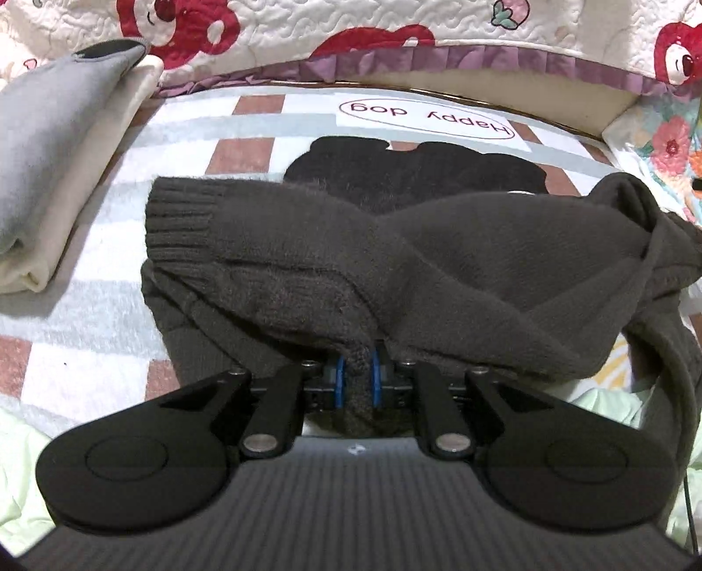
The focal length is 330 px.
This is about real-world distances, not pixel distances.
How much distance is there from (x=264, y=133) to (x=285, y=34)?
7.47 inches

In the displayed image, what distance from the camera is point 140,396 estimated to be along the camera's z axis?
0.170 metres

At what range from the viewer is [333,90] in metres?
0.438

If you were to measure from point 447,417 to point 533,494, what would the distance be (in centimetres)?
3.1

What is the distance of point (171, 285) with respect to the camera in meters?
0.150

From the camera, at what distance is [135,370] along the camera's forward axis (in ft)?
0.588

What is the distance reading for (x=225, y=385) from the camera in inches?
3.39

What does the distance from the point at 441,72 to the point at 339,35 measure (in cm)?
17.0

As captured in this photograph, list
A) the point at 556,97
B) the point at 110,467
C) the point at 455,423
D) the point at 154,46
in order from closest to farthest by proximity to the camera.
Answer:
the point at 110,467 → the point at 455,423 → the point at 154,46 → the point at 556,97

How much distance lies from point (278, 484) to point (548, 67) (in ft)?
2.073

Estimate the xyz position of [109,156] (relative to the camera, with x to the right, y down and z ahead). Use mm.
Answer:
(-281, -138, 284)

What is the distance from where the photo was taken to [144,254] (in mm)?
234

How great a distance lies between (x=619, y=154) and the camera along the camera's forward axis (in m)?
0.496

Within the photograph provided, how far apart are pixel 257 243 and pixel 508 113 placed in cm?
53.7

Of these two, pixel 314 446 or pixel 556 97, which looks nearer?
pixel 314 446

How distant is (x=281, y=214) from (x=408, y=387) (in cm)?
9.1

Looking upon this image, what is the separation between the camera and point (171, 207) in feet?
0.467

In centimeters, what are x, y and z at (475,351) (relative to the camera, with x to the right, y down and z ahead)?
(6.0, 3.7, 15.5)

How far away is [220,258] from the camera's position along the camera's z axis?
14.2 cm

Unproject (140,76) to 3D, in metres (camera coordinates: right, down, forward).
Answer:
(-0.290, -0.269, 0.315)

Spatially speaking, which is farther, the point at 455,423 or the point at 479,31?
the point at 479,31

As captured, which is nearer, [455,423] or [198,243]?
[455,423]

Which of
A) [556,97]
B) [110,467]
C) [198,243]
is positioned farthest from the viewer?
[556,97]
